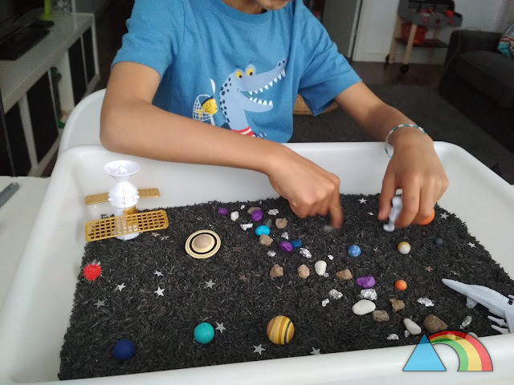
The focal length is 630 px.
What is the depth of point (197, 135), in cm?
77.6
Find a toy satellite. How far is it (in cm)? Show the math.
Pixel: (124, 207)
Endpoints: (120, 239), (129, 160)
Apparent size = √((129 − 120)² + (239 − 160)²) = 80 px
True size ≈ 10.0 cm
Depth = focal length × true size / apparent size = 630 × 10.0 / 80 = 78.8 cm
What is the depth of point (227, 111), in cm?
103.3
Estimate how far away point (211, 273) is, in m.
0.772
